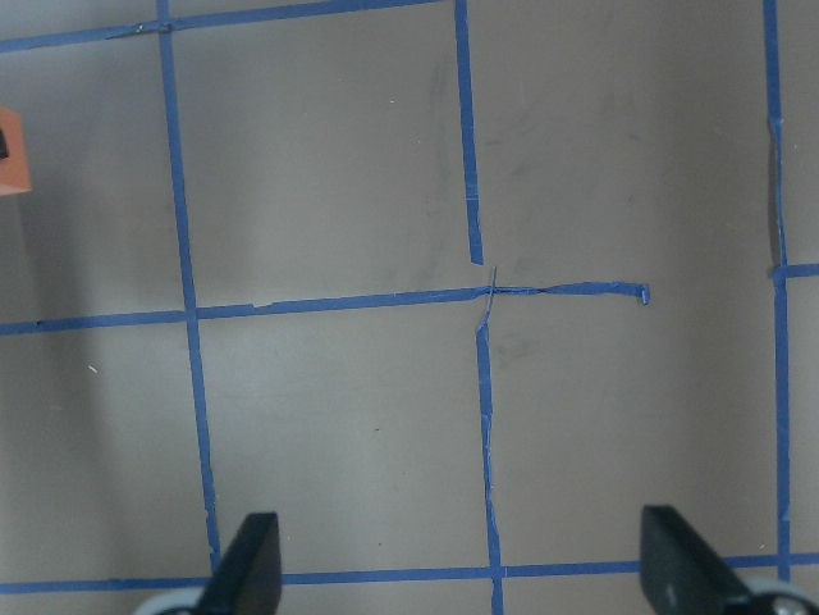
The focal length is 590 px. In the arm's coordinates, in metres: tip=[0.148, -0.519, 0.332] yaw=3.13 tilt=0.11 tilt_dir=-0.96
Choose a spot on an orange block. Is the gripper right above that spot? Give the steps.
Orange block: pixel (15, 180)
Spot straight below the gripper: (455, 371)
Gap right in the picture ~ -0.279 m
Gap up in the picture ~ 0.142 m
Picture right, in the arm's axes = (cos(yaw), sin(yaw)) = (cos(3.13), sin(3.13)) = (-1.000, 0.012)
Picture up, in the arm's axes = (-sin(yaw), cos(yaw)) = (-0.012, -1.000)
Move = gap right * picture right + gap up * picture up = -0.279 * (-1.000, 0.012) + 0.142 * (-0.012, -1.000) = (0.277, -0.145) m
Target = tip + move = (0.148, -0.519) + (0.277, -0.145) = (0.425, -0.664) m
Length of the move = sqrt(0.277**2 + (-0.145)**2) = 0.313 m
Lined up (within 0.02 m)? 0.313 >= 0.02, so no
